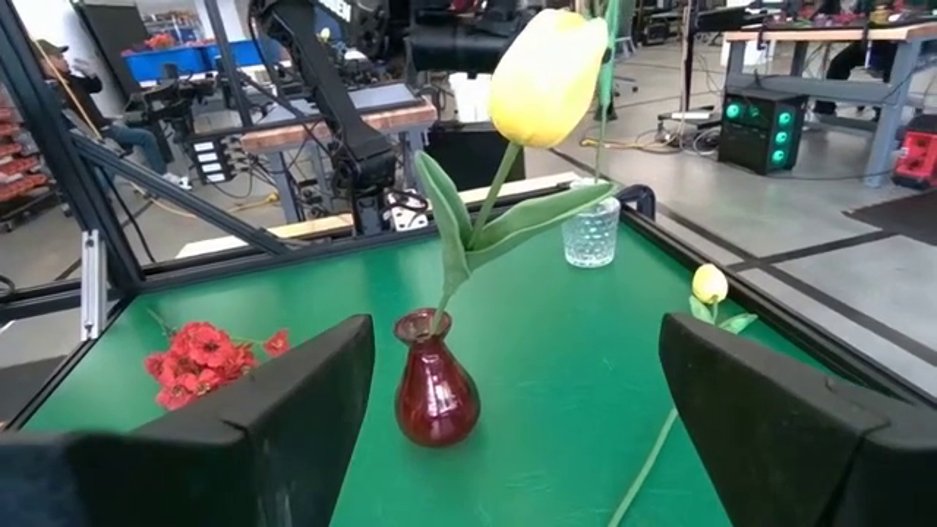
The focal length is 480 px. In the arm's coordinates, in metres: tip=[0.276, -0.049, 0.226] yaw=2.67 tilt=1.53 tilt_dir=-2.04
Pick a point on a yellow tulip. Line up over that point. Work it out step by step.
Yellow tulip: pixel (545, 76)
Where the gripper would land: below the picture
Error right in the picture ≈ 0.022 m
Error up in the picture ≈ 0.075 m
Picture right, in the arm's axes = (cos(yaw), sin(yaw)) = (cos(2.67), sin(2.67)) = (-0.891, 0.454)
Picture up, in the arm's axes = (-sin(yaw), cos(yaw)) = (-0.454, -0.891)
Move = error right × picture right + error up × picture up = 0.022 × (-0.891, 0.454) + 0.075 × (-0.454, -0.891) = (-0.054, -0.057) m
Goal = tip + move = (0.276, -0.049) + (-0.054, -0.057) = (0.222, -0.106) m
Length of the move = √((-0.054)² + (-0.057)²) = 0.079 m
Lined up to begin with (within 0.02 m)? 0.079 ≥ 0.02, so no
